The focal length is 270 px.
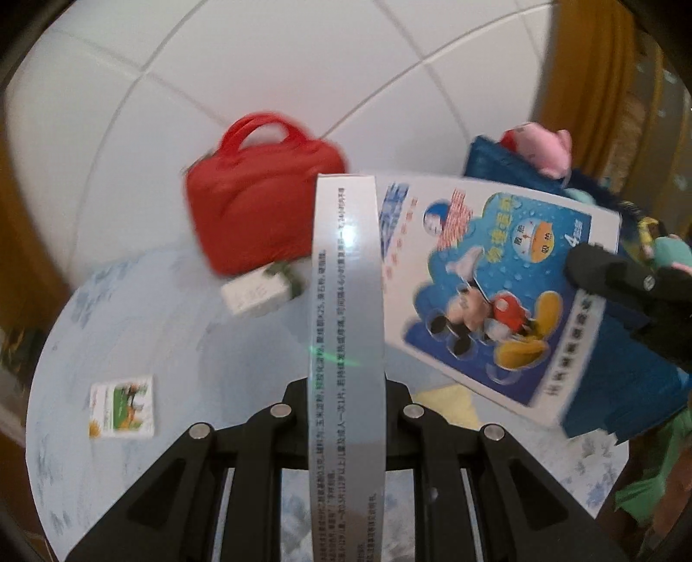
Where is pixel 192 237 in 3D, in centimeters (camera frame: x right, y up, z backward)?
(-36.0, 12.4, -54.8)

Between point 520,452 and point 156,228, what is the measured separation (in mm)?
682

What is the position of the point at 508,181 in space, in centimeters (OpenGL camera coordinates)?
(26.2, 17.4, -34.4)

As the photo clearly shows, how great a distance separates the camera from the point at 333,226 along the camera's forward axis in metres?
0.075

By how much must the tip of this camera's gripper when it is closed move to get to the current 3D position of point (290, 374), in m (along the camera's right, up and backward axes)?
(-0.079, -0.089, -0.241)

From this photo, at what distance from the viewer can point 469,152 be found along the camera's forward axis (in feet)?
1.359

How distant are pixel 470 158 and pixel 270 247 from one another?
407mm

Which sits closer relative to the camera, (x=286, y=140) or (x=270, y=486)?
(x=270, y=486)

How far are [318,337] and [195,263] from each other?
539 millimetres

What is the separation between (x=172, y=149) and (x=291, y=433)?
0.568 meters

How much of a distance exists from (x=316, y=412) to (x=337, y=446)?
0.034 ft

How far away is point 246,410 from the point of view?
328mm

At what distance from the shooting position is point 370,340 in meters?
0.066

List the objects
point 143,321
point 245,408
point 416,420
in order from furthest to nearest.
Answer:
point 143,321, point 245,408, point 416,420

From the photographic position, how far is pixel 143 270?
1.565 feet

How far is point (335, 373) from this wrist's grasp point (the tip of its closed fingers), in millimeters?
68

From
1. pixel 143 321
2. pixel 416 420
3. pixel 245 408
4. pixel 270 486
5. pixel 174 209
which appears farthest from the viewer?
pixel 174 209

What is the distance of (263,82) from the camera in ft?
1.229

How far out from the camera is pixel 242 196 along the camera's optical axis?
0.365 m

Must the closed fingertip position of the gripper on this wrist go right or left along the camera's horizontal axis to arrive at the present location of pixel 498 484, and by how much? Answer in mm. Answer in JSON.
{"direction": "right", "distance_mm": 38}

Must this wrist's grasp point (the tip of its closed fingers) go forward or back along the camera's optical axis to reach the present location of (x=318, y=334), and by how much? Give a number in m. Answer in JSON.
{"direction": "back", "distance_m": 0.062}

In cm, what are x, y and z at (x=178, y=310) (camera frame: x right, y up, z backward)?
(-30.7, -3.7, -42.3)

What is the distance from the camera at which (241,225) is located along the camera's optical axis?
0.397 m

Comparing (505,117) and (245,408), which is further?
(505,117)

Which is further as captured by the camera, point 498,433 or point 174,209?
point 174,209

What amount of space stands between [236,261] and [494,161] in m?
0.483

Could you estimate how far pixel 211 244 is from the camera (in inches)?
15.94
